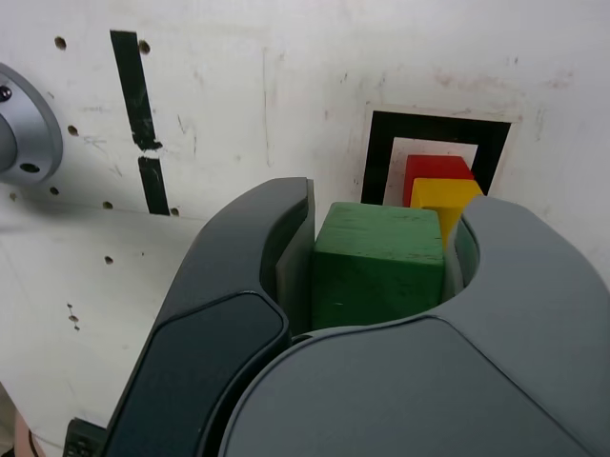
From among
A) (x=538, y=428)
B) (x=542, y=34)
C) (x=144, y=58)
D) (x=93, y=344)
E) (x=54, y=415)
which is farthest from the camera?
(x=54, y=415)

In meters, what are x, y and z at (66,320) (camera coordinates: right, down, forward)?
(-0.282, 0.109, 0.441)

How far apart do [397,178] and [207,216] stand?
0.556 ft

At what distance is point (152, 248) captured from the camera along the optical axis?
365 millimetres

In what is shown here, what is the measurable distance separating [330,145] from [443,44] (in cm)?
10.1

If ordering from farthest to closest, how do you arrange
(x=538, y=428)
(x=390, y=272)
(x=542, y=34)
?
(x=542, y=34) → (x=390, y=272) → (x=538, y=428)

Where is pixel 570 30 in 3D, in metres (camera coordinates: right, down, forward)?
(0.165, -0.122, 0.227)

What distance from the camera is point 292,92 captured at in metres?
0.269

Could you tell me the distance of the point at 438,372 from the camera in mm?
57

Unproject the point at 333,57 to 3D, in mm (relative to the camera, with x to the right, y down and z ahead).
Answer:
(21, -117, 253)

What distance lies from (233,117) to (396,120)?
12.3cm

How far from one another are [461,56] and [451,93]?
0.078ft

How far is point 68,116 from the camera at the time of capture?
0.989 ft

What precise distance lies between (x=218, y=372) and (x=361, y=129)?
24.3 cm

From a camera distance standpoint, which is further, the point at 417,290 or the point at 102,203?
the point at 102,203

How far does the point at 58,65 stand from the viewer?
28.0 cm

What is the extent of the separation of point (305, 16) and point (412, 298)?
0.681 feet

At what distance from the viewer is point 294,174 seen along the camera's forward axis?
0.304m

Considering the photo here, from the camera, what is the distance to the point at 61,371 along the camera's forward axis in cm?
49.9

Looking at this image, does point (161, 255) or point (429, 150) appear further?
point (161, 255)

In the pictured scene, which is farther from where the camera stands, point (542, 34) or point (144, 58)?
point (144, 58)

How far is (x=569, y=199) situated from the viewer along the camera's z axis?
28.3cm

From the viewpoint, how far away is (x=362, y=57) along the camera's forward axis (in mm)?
251
